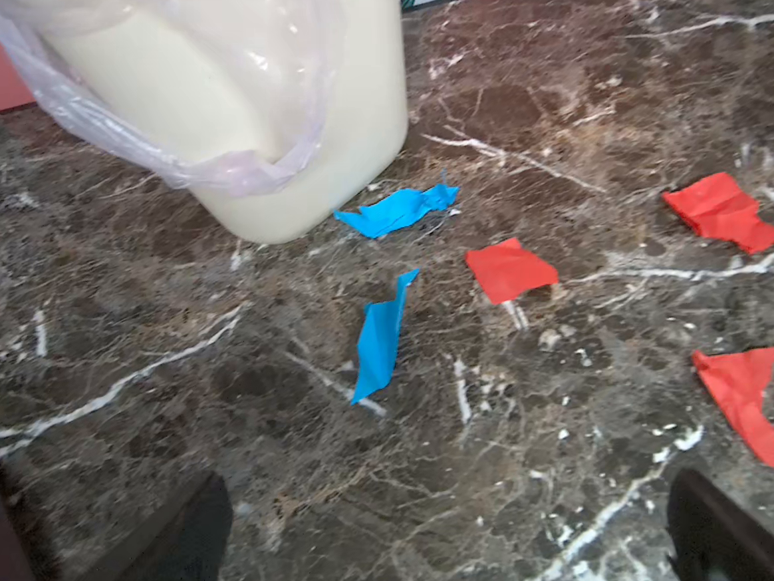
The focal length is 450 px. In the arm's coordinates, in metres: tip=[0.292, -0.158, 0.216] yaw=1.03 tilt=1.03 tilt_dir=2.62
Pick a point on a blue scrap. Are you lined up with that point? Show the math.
Blue scrap: at (397, 209)
Spot straight below the gripper: (453, 527)
Error right in the picture ≈ -0.041 m
Error up in the picture ≈ 0.210 m
Picture right, in the arm's axes = (cos(yaw), sin(yaw)) = (cos(1.03), sin(1.03)) = (0.515, 0.857)
Picture up, in the arm's axes = (-sin(yaw), cos(yaw)) = (-0.857, 0.515)
Move = error right × picture right + error up × picture up = -0.041 × (0.515, 0.857) + 0.210 × (-0.857, 0.515) = (-0.201, 0.073) m
Goal = tip + move = (0.292, -0.158) + (-0.201, 0.073) = (0.091, -0.085) m
Distance to move = √((-0.201)² + 0.073²) = 0.214 m
Lined up (within 0.02 m)? 0.214 ≥ 0.02, so no
